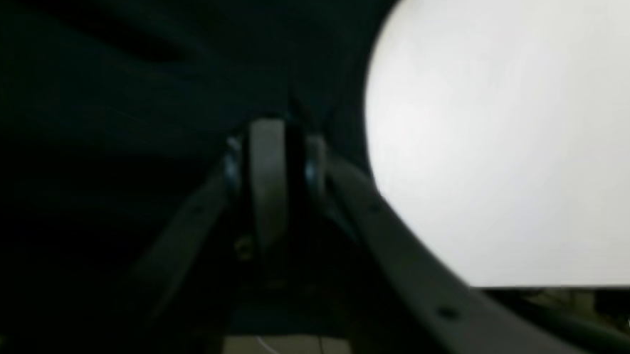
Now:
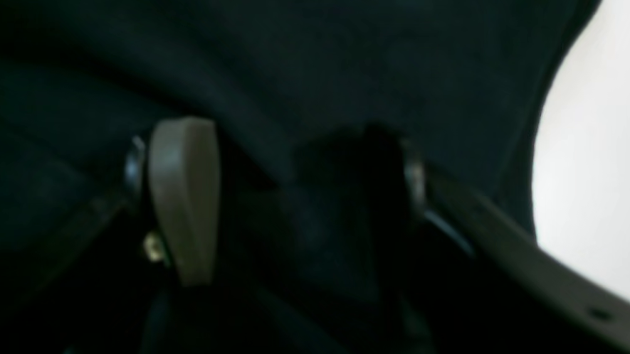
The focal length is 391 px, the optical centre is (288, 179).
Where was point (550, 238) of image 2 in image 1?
[464, 13]
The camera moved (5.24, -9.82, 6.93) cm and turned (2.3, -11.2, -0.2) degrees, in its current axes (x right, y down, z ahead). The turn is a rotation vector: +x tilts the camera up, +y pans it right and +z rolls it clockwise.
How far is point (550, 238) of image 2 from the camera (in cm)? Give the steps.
Same point in image 1: (464, 13)
Lens distortion: small
With the camera's turn undone = (464, 13) rotated by (-2.3, 11.2, 0.2) degrees = (563, 14)
Shift in y = 14 - 238 = -224 px
Pixels from centre = 14 - 179 = -165 px
Depth = (focal length * move down - pixels from centre * move ahead) / shift = (391 * (-9.82) - (-165) * 6.93) / (-224) = (-3839.62 - (-1143.45)) / (-224) = -2696.17 / (-224) = 12.0 cm
